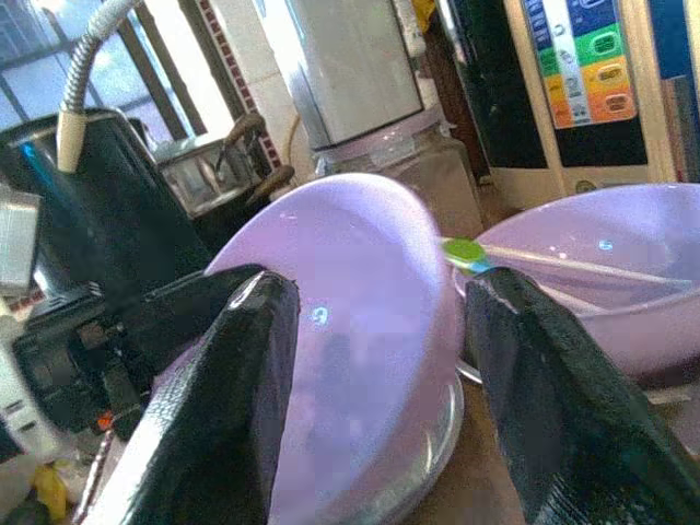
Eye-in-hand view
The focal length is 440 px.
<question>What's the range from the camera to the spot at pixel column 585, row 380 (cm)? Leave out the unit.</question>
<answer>6.1</answer>
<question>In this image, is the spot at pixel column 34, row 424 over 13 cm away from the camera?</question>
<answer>yes</answer>
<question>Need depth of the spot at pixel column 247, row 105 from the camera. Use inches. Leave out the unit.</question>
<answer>33.6</answer>
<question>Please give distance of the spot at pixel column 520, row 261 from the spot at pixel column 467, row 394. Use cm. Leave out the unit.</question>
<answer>8.2</answer>
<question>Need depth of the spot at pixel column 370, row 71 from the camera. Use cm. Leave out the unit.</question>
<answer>37.2</answer>
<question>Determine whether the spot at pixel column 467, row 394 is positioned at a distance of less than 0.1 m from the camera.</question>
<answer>no</answer>
